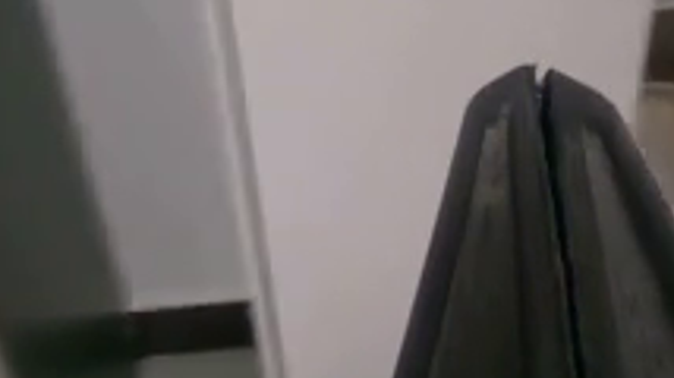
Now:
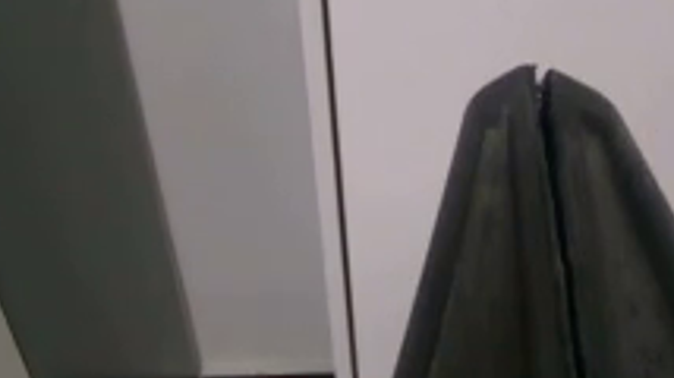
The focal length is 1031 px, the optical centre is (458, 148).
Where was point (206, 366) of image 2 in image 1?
[133, 301]
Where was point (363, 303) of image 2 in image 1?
[264, 179]
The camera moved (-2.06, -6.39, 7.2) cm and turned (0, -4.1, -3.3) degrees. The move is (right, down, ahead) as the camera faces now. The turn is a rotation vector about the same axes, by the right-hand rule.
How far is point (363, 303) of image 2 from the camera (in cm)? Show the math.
Same point in image 1: (264, 179)
Lens distortion: small
Without the rotation = (264, 179) rotated by (0, 4.1, 3.3) degrees = (338, 170)
Shift in y = 170 - 303 = -133 px
Pixels from centre = 170 - 148 = 22 px
Depth = (focal length * move down - pixels from centre * move ahead) / shift = (1031 * (-6.39) - 22 * 7.2) / (-133) = (-6588.09 - 158.4) / (-133) = -6746.49 / (-133) = 50.7 cm
